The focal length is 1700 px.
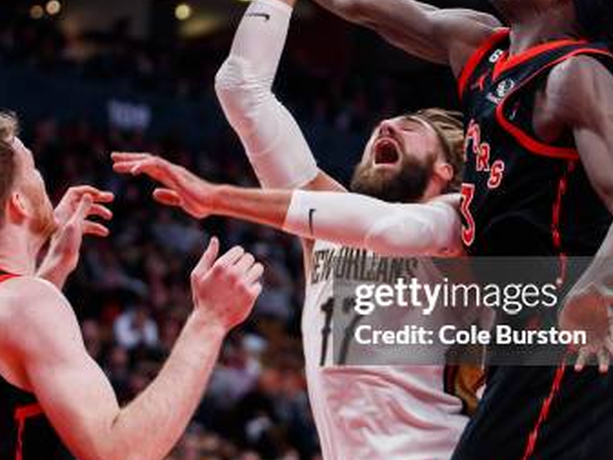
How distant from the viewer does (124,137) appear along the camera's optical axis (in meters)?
21.9

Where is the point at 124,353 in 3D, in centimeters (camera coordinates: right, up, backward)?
(-167, -114, -1560)

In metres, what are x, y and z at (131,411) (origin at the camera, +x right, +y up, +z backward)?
(-0.37, -0.38, -3.57)

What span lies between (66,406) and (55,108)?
18.8 m

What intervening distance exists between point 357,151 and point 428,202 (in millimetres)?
19914

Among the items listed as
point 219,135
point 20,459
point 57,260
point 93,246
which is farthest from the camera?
point 219,135

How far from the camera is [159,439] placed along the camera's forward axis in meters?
3.57

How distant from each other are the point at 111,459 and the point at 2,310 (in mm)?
427

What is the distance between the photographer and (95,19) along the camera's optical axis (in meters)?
28.2

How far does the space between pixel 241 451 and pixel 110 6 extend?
46.6 feet

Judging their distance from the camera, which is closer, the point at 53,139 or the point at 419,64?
the point at 53,139

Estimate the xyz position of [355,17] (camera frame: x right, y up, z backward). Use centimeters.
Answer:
(15, 63, -503)

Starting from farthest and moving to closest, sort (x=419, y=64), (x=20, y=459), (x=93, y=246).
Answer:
(x=419, y=64)
(x=93, y=246)
(x=20, y=459)

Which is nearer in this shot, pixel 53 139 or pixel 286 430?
pixel 286 430

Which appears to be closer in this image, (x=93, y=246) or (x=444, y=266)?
(x=444, y=266)

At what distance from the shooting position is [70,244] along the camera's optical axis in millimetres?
4452

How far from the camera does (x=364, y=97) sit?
26739 millimetres

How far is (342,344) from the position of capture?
4.99 metres

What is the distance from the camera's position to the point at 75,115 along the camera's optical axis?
22.2 metres

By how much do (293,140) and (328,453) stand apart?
0.93m

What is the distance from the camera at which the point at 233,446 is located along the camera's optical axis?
15.2m

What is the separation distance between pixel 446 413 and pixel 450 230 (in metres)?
0.64

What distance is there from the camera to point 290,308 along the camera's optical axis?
65.1 feet
